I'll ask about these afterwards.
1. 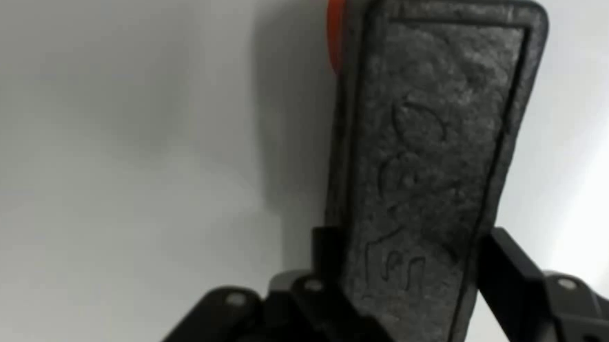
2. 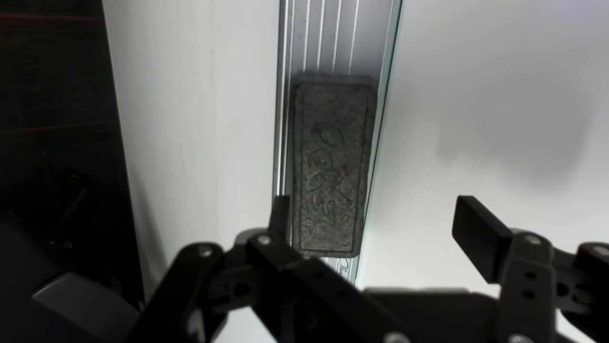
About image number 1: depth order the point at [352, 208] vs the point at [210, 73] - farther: The point at [210, 73].
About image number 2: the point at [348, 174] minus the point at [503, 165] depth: 35 millimeters.
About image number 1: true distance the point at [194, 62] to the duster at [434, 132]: 87 millimeters.
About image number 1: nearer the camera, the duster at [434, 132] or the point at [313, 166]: The duster at [434, 132].
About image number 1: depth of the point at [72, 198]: 192 millimeters.
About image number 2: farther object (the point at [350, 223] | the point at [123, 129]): The point at [123, 129].
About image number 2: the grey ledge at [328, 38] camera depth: 213 millimeters.
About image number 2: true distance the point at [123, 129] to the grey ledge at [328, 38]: 1068 millimeters.
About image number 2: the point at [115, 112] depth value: 1114 millimeters.
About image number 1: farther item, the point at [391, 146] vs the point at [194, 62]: The point at [194, 62].
